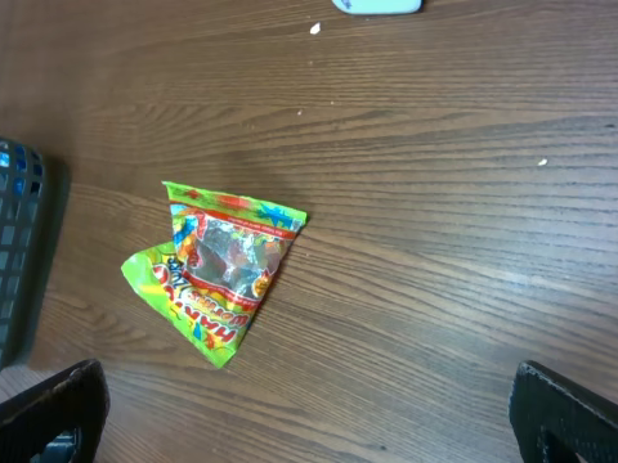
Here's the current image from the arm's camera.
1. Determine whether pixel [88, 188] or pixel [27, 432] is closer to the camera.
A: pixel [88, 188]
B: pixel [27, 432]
B
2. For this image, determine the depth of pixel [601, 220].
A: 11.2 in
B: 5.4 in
A
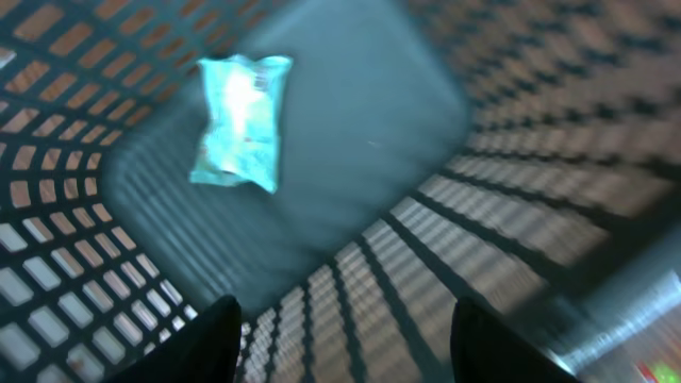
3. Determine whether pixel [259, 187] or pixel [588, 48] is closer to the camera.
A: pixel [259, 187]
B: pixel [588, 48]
B
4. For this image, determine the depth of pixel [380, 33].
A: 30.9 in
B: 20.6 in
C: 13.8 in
C
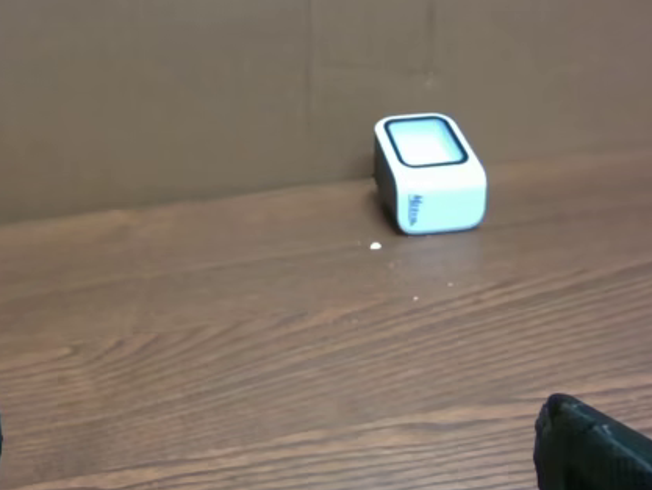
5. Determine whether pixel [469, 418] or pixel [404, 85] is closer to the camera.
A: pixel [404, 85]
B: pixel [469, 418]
B
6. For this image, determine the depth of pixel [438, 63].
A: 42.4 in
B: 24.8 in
B
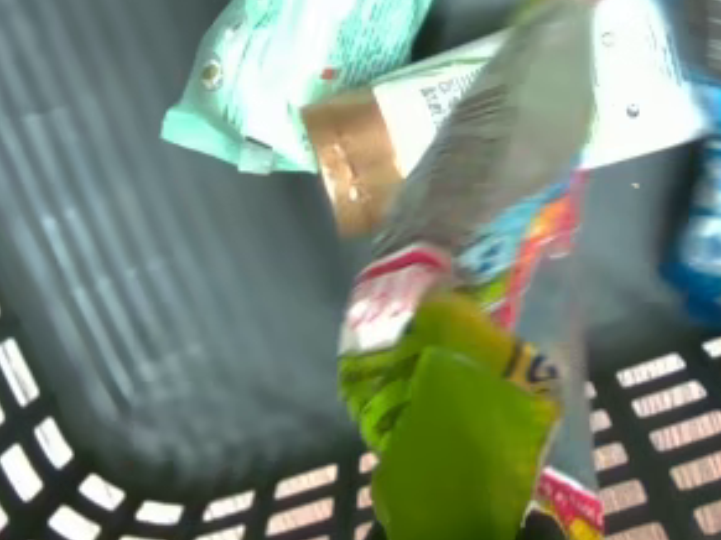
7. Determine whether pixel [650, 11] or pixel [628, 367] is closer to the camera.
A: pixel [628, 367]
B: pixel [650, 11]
B
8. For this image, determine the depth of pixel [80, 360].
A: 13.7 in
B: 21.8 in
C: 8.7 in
A
